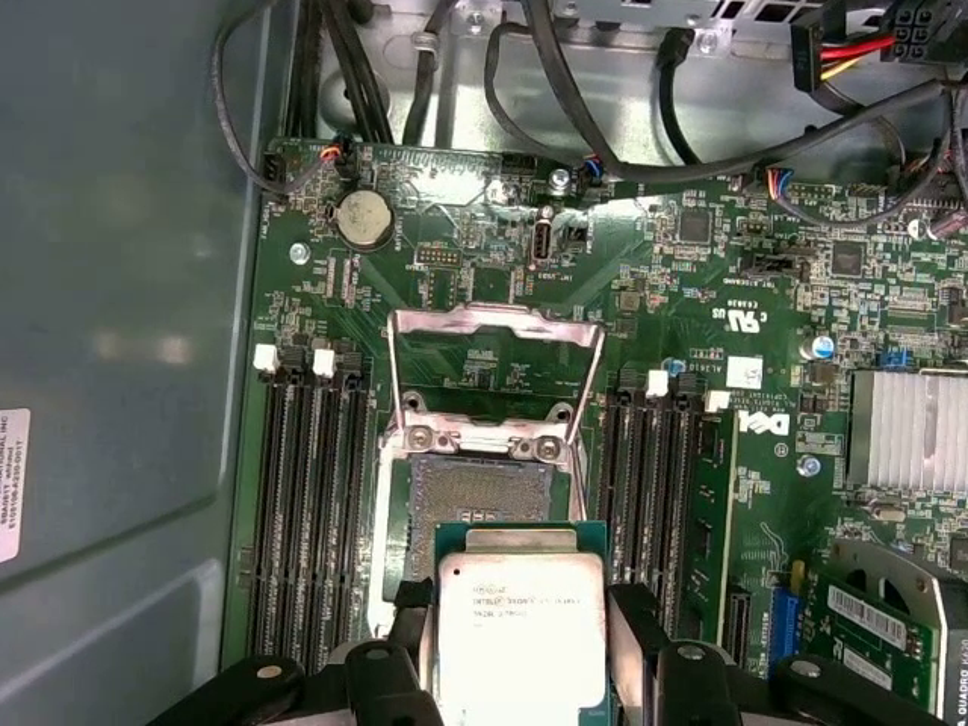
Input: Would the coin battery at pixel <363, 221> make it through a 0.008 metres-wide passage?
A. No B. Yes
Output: A.
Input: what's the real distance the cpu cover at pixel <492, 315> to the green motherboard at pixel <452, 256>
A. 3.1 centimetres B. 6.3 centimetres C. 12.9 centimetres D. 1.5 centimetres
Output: B.
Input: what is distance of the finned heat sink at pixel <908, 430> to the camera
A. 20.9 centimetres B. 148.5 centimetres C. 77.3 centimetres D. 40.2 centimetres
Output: A.
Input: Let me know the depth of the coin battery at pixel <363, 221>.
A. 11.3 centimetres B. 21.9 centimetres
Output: B.
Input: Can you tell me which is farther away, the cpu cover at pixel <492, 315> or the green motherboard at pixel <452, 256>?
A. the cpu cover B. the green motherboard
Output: B.
